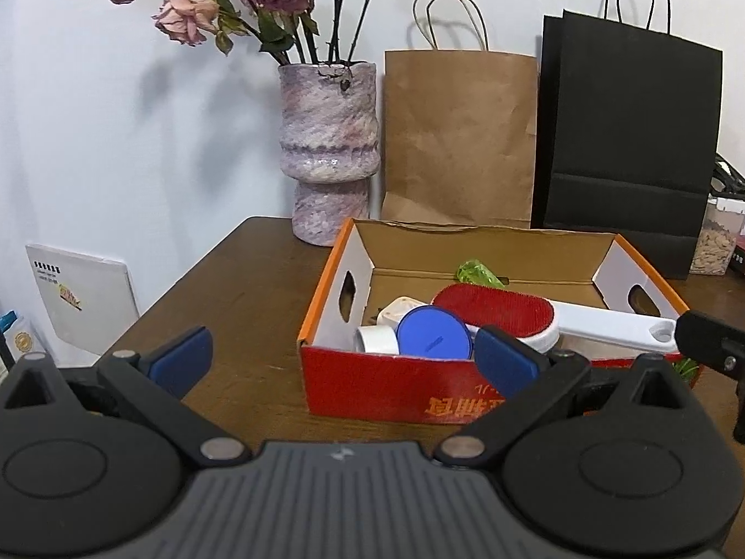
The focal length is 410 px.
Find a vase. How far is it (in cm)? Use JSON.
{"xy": [329, 139], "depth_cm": 47.9}
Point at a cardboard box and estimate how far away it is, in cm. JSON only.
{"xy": [375, 263], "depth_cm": 47.6}
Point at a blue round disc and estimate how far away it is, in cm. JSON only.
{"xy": [430, 331], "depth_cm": 32.0}
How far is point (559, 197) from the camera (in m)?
0.452
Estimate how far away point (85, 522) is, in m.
0.035
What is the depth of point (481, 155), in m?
0.496
